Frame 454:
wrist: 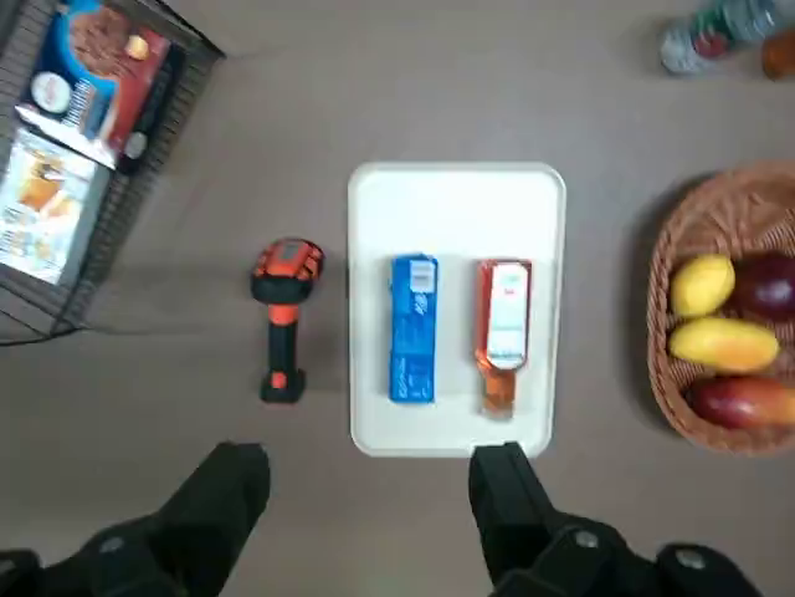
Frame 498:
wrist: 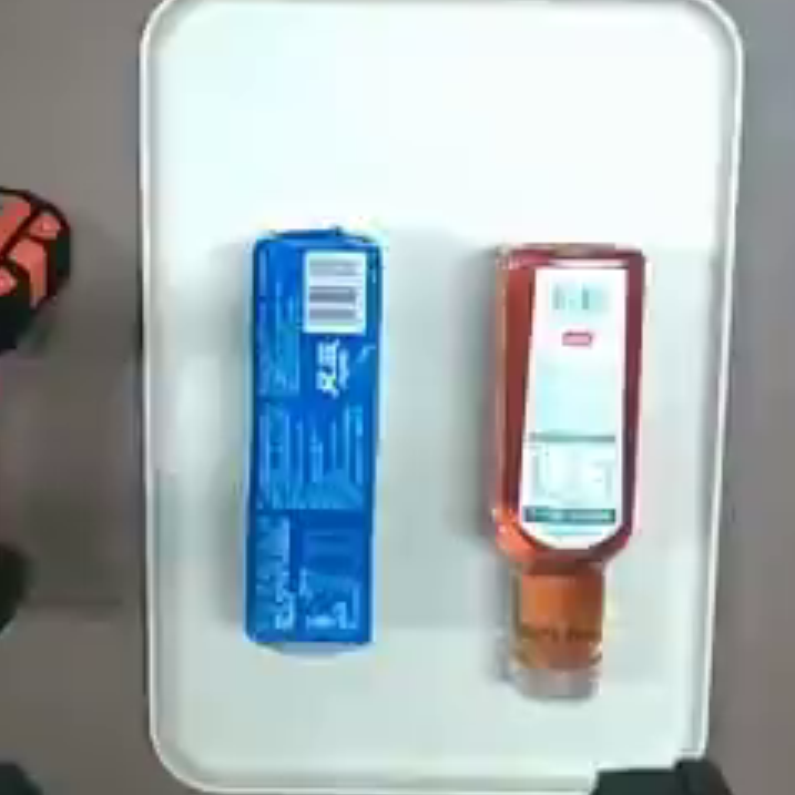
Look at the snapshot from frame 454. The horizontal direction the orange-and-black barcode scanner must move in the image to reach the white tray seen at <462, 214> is right.
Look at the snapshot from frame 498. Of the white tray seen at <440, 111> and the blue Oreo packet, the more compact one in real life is the blue Oreo packet.
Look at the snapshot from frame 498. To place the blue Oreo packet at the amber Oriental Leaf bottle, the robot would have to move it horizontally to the right in the image.
